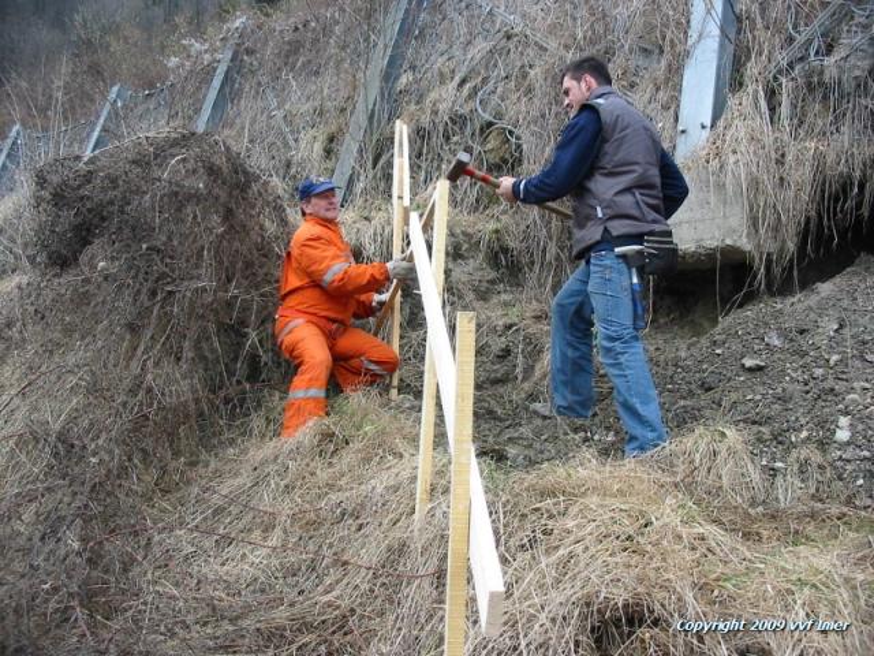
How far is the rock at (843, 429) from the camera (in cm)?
389.5
